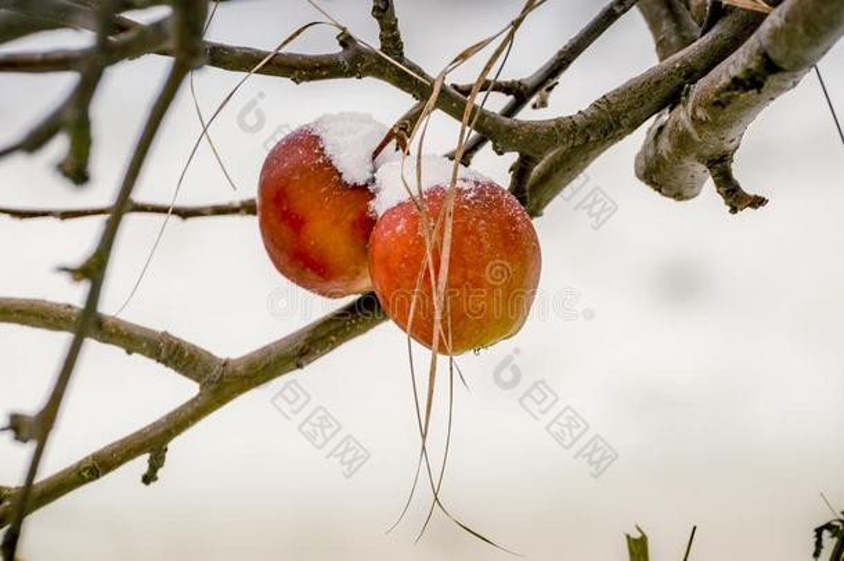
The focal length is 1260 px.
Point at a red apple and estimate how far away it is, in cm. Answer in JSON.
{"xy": [472, 261], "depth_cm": 47.0}
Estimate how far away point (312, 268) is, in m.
0.526
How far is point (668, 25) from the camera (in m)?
0.649
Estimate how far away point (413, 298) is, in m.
0.469
